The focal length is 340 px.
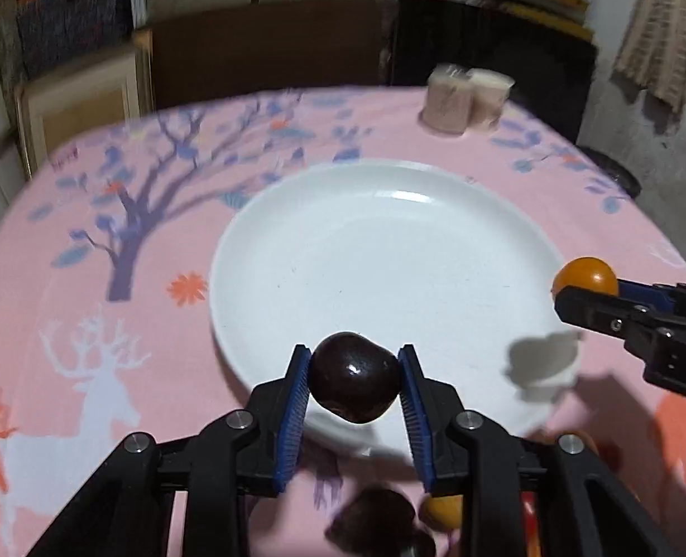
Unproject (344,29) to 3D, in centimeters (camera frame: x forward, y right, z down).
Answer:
(97.6, 0.0, -87.5)

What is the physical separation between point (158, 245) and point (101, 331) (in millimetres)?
93

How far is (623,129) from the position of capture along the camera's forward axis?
1064 mm

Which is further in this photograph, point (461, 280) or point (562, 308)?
point (461, 280)

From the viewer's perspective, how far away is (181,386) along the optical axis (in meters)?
0.19

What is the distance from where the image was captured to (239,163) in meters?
0.36

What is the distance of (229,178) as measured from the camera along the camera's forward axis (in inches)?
13.35

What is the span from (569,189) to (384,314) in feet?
1.07

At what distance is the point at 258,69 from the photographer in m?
1.02

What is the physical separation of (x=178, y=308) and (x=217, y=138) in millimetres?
275

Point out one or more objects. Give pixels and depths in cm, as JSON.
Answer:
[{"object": "dark purple fruit", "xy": [354, 376], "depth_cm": 10.3}, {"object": "orange fruit", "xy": [584, 274], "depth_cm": 14.3}, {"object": "white oval plate", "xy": [386, 261], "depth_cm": 26.2}]

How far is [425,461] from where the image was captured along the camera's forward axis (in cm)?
6.6

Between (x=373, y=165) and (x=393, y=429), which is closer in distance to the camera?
(x=393, y=429)

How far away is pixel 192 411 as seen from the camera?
18.1 centimetres

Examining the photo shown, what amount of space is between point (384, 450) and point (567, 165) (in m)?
0.47

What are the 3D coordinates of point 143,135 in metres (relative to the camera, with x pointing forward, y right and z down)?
(0.414, -0.296, -0.209)

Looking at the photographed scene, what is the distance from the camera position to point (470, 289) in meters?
0.25

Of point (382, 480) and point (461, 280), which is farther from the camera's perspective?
point (461, 280)
